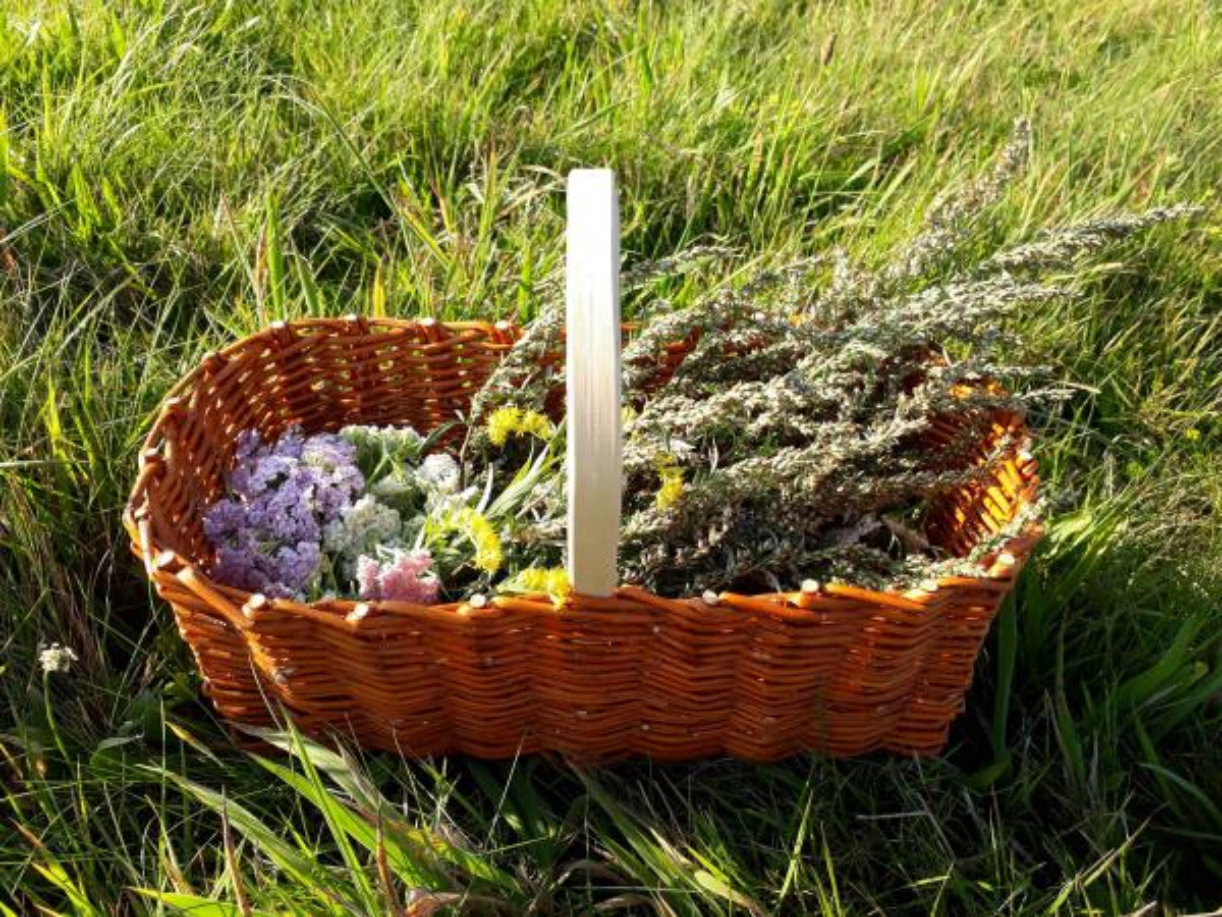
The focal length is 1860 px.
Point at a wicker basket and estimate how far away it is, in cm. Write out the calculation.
Position in the image: (534, 642)
Edges: (131, 508), (968, 685)
Span in pixels = √((968 − 131)² + (685 − 508)²) = 856 px
Real span ≈ 40.4 cm
Depth = focal length × real span ÷ span in pixels = 1860 × 40.4 ÷ 856 = 87.8 cm
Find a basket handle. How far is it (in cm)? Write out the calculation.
Position in the image: (593, 382)
Edges: (593, 170), (593, 594)
Span in pixels = 594 − 170 = 424 px
Real span ≈ 17.6 cm
Depth = focal length × real span ÷ span in pixels = 1860 × 17.6 ÷ 424 = 77.2 cm
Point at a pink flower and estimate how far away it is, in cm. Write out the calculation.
Position in the image: (398, 577)
Edges: (357, 575), (440, 581)
Span in pixels = √((440 − 357)² + (581 − 575)²) = 83 px
Real span ≈ 4.0 cm
Depth = focal length × real span ÷ span in pixels = 1860 × 4.0 ÷ 83 = 89.6 cm
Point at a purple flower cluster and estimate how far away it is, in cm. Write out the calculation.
Position in the image: (282, 510)
Edges: (237, 585), (326, 435)
Span in pixels = √((326 − 237)² + (585 − 435)²) = 174 px
Real span ≈ 8.9 cm
Depth = focal length × real span ÷ span in pixels = 1860 × 8.9 ÷ 174 = 95.1 cm
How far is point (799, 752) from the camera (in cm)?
93.2
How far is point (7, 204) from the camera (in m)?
1.144
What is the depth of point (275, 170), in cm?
121.6
